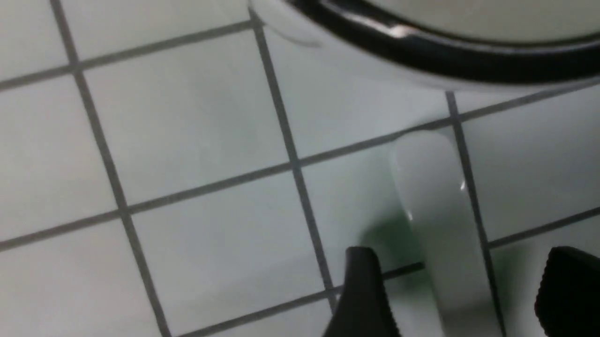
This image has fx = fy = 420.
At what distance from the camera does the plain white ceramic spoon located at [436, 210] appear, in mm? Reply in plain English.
About 118 mm.
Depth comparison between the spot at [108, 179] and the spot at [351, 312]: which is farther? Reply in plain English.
The spot at [108, 179] is the farther one.
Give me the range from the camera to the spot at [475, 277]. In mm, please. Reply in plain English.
About 121 mm from the camera.
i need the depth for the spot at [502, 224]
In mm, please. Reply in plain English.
It's about 121 mm away.
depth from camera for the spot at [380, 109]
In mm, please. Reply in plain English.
Depth: 113 mm.
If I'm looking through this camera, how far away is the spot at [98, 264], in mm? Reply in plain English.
108 mm or so.
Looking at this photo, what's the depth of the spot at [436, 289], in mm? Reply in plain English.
120 mm.
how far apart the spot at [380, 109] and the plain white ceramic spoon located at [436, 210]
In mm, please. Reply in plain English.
The distance is about 32 mm.
